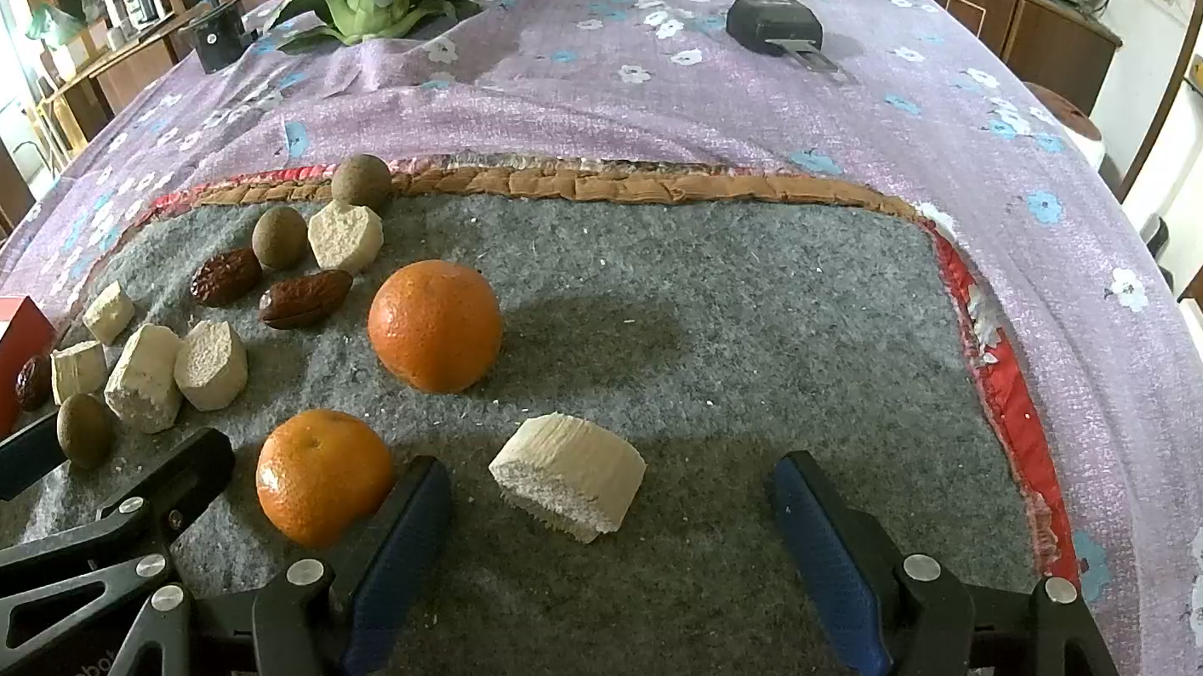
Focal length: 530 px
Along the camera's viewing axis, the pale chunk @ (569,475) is 9.6 cm out.
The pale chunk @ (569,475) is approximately 2.8 cm in width.
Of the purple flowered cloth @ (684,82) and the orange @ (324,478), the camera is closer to the orange.
